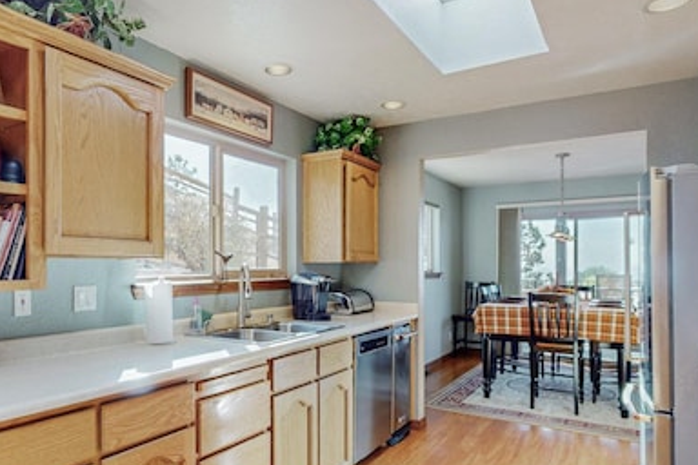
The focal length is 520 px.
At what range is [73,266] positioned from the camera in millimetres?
1971

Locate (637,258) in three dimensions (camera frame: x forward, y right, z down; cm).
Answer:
(302, 147, 15)

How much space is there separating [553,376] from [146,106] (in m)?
5.03

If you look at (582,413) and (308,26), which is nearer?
(308,26)

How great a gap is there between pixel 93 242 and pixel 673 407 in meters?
2.47

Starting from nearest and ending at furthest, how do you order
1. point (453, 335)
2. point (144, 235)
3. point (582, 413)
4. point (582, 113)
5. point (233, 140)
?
point (144, 235), point (233, 140), point (582, 113), point (582, 413), point (453, 335)

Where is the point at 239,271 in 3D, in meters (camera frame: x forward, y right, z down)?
(3.03, -0.67, 0.24)

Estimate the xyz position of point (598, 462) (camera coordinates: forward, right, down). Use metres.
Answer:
(3.39, 1.49, 1.42)

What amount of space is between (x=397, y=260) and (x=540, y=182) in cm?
414

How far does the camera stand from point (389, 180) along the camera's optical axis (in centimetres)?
414

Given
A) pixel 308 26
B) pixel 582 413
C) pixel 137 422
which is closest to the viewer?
pixel 137 422

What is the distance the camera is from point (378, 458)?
3252 millimetres

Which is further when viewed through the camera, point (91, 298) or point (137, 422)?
point (91, 298)

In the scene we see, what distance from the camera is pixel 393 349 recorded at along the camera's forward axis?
3.44 metres

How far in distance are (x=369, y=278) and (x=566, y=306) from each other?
1.75 m

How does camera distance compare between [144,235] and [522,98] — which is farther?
[522,98]

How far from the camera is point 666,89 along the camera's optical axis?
3419 millimetres

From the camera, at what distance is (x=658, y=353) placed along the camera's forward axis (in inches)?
96.5

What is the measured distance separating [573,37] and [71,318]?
2.61 m

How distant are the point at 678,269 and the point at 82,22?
2.51 metres

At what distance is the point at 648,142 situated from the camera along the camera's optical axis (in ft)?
11.4

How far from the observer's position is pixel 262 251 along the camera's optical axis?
340 centimetres

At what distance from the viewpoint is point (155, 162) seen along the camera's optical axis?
1.96m
